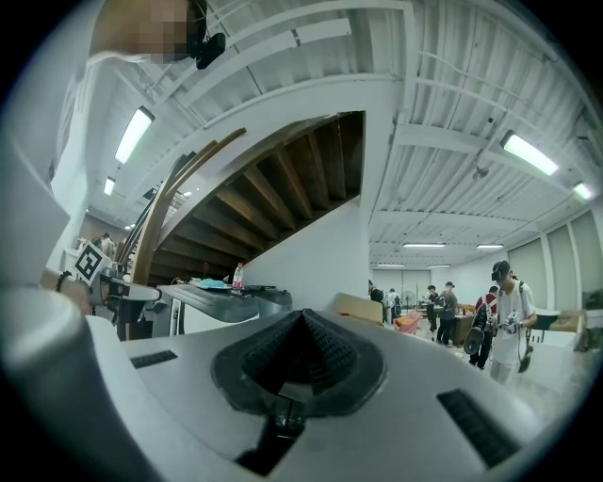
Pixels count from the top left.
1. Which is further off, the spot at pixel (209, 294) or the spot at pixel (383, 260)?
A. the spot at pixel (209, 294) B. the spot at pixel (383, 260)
B. the spot at pixel (383, 260)
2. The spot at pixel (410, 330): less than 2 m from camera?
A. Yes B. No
B. No
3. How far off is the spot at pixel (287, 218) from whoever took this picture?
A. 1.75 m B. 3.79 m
A. 1.75 m
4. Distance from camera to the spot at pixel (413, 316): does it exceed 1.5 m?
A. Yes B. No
A. Yes
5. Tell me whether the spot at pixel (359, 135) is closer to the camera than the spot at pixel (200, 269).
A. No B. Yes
B. Yes
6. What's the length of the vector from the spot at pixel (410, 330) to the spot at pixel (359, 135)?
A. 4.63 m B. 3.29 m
A. 4.63 m
